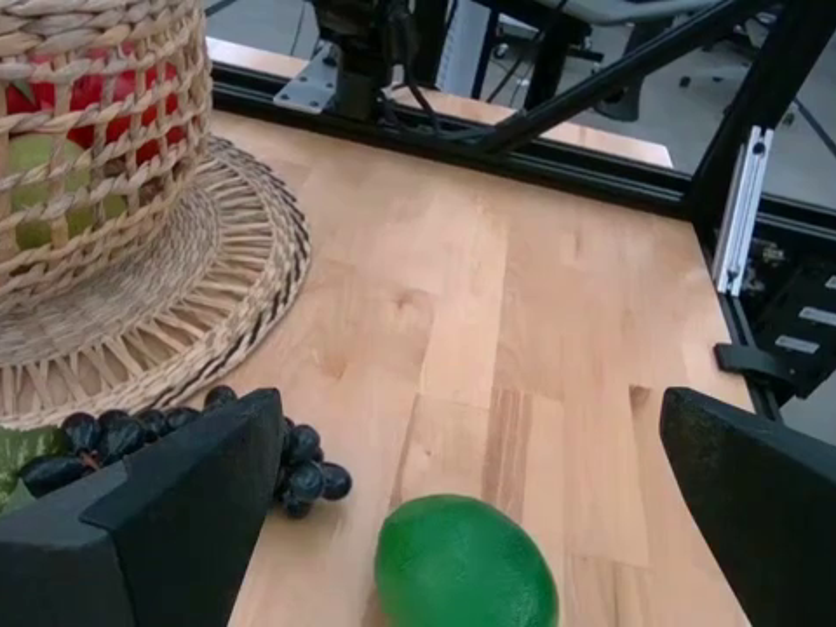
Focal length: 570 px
### To widen the gap between the large green lime-like fruit @ column 460, row 568 and the green leaf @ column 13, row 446 by moving only the green leaf, should it be shoved right or left in the image?
left

### Seen from the camera, does reaching the large green lime-like fruit @ column 460, row 568 from its left put the hand between the green leaf and the large green lime-like fruit @ column 460, row 568?
yes

### If you index the photo as a matrix with rows counted from the top, does the large green lime-like fruit @ column 460, row 568 sit in a later row than the green leaf?
yes

### Suppose the planner mirrors the frame horizontally. Which side, right or left, holds the basket @ column 32, row 101?
right

